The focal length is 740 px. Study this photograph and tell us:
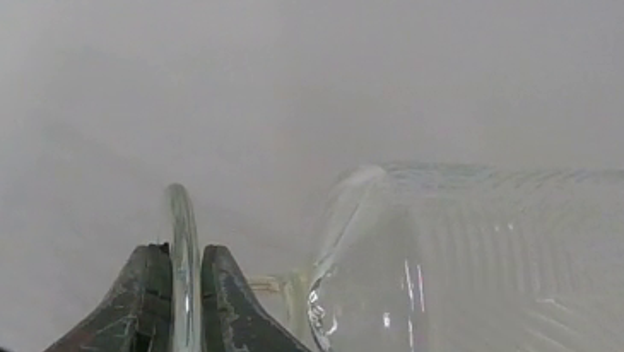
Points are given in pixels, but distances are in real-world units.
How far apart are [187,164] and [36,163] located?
0.128 meters

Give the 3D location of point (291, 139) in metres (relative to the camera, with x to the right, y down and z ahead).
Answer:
(-0.017, -0.027, 0.541)

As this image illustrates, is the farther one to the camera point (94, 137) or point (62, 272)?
point (62, 272)

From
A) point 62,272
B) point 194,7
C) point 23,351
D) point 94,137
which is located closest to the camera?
point 194,7

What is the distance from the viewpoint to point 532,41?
0.473 metres

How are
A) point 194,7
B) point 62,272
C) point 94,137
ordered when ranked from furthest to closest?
1. point 62,272
2. point 94,137
3. point 194,7

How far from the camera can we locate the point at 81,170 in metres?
0.582

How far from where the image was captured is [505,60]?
0.483m

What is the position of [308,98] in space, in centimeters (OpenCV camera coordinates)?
(-0.4, -5.4, 51.6)

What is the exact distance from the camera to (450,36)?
476mm

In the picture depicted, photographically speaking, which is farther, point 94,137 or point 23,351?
point 23,351

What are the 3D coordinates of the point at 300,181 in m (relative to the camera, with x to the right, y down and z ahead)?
(-0.011, 0.004, 0.567)

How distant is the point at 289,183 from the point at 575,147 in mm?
199

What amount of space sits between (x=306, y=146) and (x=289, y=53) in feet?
0.259

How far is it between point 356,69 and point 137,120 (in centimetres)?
16.8

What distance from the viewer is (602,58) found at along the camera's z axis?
18.73 inches

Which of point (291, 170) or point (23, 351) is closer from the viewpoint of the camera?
point (291, 170)

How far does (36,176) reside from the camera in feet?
1.938

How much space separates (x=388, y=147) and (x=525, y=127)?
0.297 feet

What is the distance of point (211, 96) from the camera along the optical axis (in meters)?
0.523

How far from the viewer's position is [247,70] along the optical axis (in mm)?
507

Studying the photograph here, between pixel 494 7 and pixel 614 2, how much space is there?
2.56 inches

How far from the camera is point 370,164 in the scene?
1.800 feet
